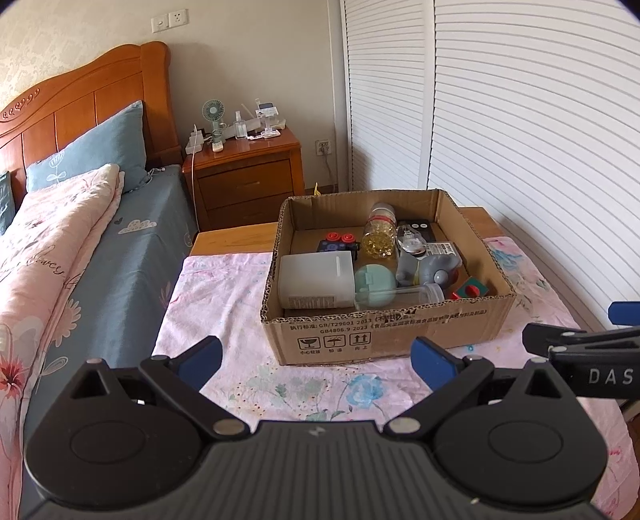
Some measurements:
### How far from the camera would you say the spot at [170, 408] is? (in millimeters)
It's roughly 68 mm from the lens.

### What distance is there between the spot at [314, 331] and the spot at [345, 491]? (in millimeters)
Somewhere around 220 mm.

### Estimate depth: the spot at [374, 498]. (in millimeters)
39 mm or so.

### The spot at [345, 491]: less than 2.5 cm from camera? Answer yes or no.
no

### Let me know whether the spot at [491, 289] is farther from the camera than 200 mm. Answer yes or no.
yes

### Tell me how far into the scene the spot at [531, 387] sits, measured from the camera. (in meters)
Approximately 0.070 m.

